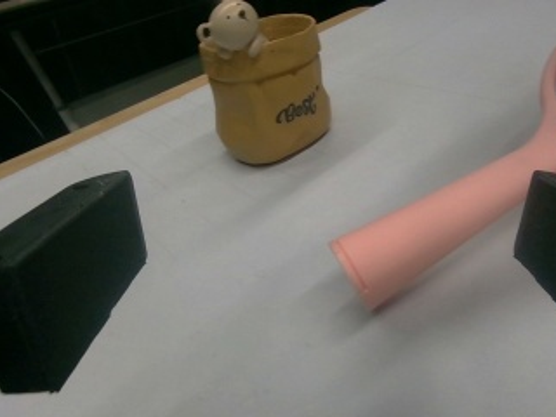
(1) Determine whether the spot at pixel 106,271 is positioned at a distance of less than 14 centimeters from the camera. (Y/N)
Solution: Y
(2) Determine whether the spot at pixel 42,58 is positioned at a distance of less than 200 centimeters from the camera. (Y/N)
Solution: Y
(3) Determine whether the spot at pixel 145,18 is positioned at a distance of less than 280 centimeters from the camera. (Y/N)
Solution: Y
(4) Determine whether the spot at pixel 503,131 is positioned at a distance of less than 10 centimeters from the camera. (Y/N)
Solution: N
(5) Determine whether the spot at pixel 463,400 is positioned at a distance of less than 29 centimeters from the camera. (Y/N)
Solution: Y
(6) Determine whether the spot at pixel 16,270 is positioned at a distance of less than 9 centimeters from the camera. (Y/N)
Solution: Y
(7) Give an estimate of the distance between the spot at pixel 106,271 and the spot at pixel 463,400.
Solution: 11.8 centimeters
(8) From this vantage point, how far off is the spot at pixel 306,325?
Solution: 15.9 centimeters
